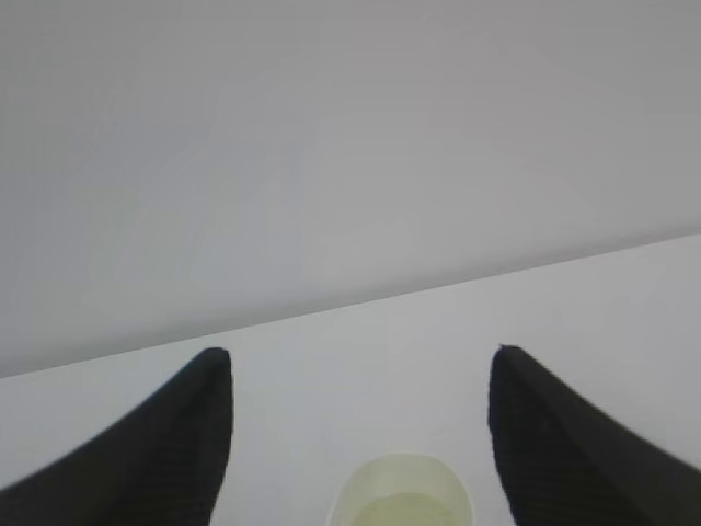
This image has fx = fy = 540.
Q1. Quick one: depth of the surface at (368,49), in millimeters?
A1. 433 mm

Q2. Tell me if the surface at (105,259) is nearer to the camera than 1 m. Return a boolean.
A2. True

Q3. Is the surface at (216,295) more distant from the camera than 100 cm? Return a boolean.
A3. False

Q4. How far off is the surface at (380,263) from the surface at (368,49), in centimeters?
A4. 20.9 cm

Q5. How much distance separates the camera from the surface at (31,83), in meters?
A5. 0.401 m

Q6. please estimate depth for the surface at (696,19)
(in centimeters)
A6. 47.2 cm

